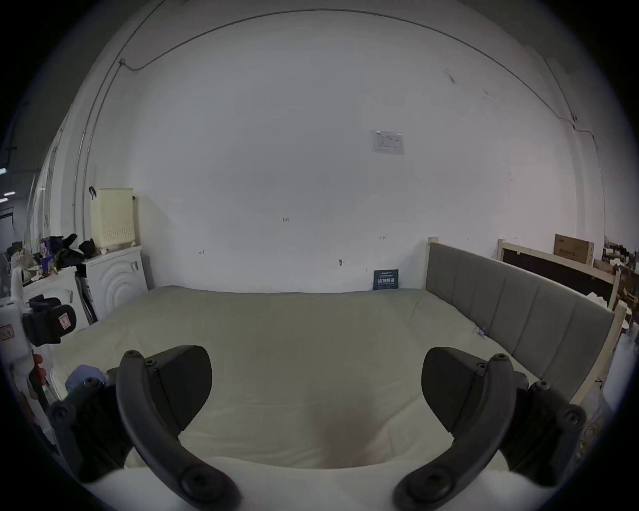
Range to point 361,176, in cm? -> approx. 108.9 centimeters
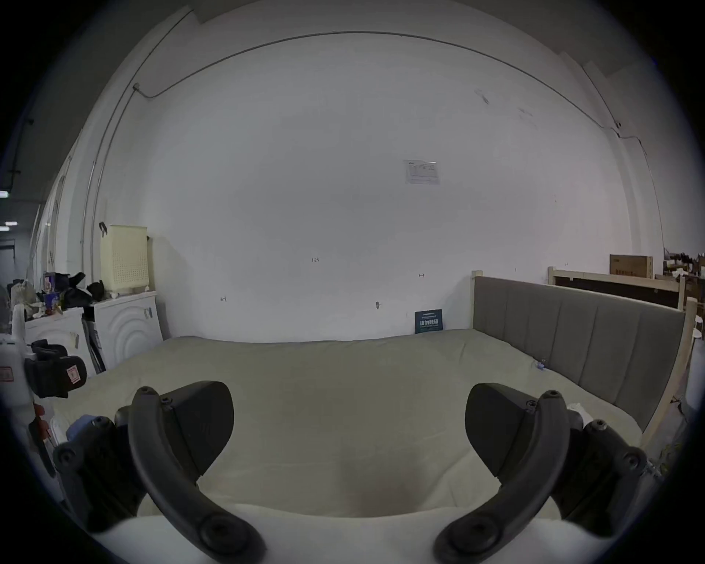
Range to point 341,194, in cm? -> approx. 113.5 centimeters
